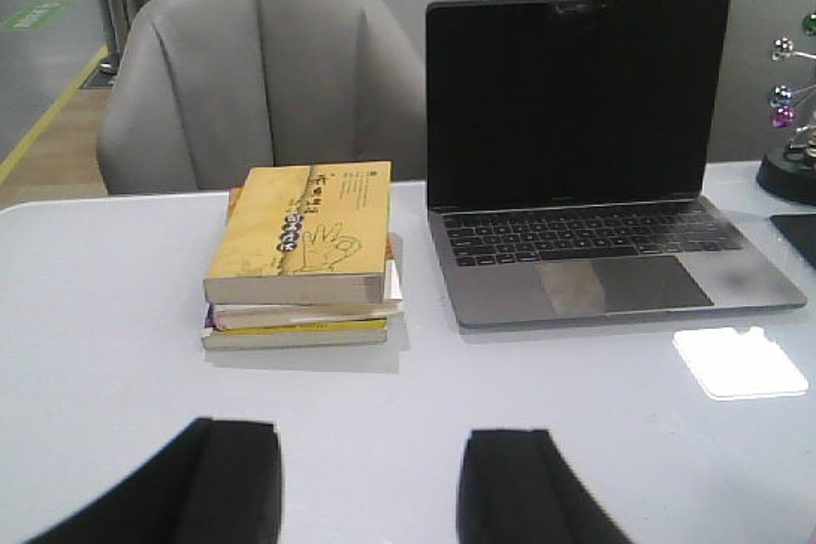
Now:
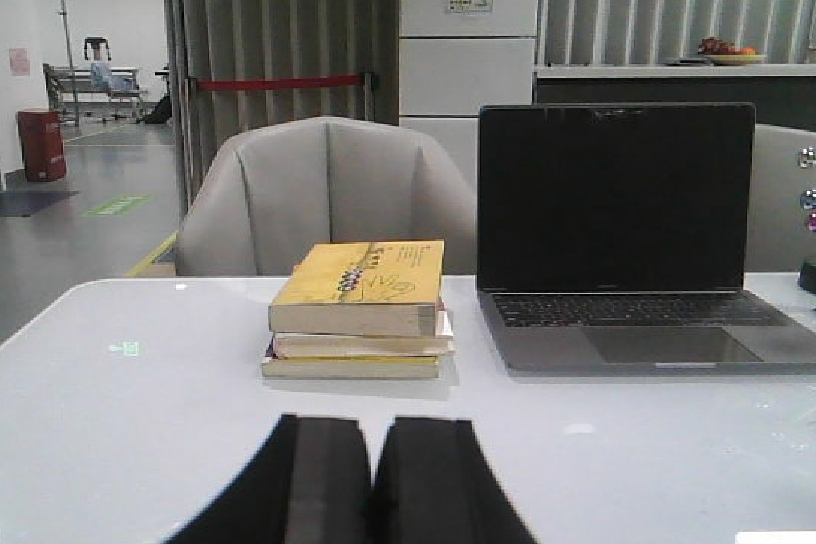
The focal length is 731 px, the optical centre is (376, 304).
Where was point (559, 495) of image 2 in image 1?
hidden
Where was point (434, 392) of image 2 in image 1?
[383, 360]
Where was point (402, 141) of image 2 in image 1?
[342, 1]
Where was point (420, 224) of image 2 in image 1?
[366, 103]
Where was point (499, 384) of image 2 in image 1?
[451, 346]
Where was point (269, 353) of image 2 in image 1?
[209, 323]
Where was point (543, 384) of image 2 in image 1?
[494, 345]
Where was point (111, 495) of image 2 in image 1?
hidden
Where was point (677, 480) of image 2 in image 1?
[622, 474]
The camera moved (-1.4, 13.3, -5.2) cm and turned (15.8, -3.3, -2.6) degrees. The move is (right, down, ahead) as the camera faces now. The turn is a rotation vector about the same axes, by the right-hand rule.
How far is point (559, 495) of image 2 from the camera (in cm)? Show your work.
Same point in image 1: hidden, so can't triangulate
Depth ≈ 46.3 cm
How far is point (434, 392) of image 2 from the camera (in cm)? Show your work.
Same point in image 1: (383, 360)
Lens distortion: small
Without the rotation = (383, 360) rotated by (-15.8, 3.3, 2.6) degrees = (420, 574)
Parallax in y = 574 - 392 = 182 px
Pixels from centre = 574 - 304 = 270 px
Depth = (focal length · move down - pixels from centre · move ahead) / parallax = (731 · 13.3 - 270 · (-5.2)) / 182 = (9722.3 - (-1404)) / 182 = 11126.3 / 182 = 61.1 cm
